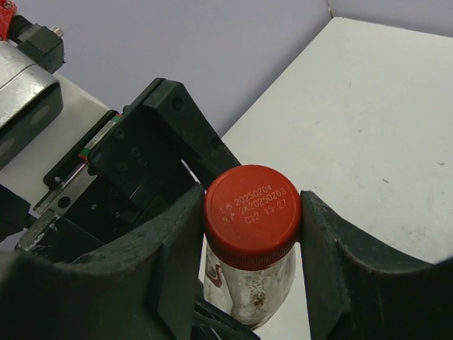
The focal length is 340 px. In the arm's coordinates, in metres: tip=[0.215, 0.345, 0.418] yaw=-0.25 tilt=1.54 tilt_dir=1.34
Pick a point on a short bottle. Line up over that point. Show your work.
Short bottle: pixel (252, 206)
Spot straight below the gripper: (251, 194)
Offset right in the image ≈ 0.007 m
Offset up in the image ≈ -0.014 m
Image right, in the arm's axes = (cos(yaw), sin(yaw)) = (cos(-0.25), sin(-0.25)) = (0.969, -0.247)
Image up, in the arm's axes = (-sin(yaw), cos(yaw)) = (0.247, 0.969)
Move = offset right × image right + offset up × image up = 0.007 × (0.969, -0.247) + (-0.014) × (0.247, 0.969) = (0.003, -0.015) m
Target = tip + move = (0.215, 0.345) + (0.003, -0.015) = (0.218, 0.330) m
Length of the move = √(0.003² + (-0.015)²) = 0.015 m
Lined up to begin with (within 0.02 m)? 0.015 < 0.02, so yes
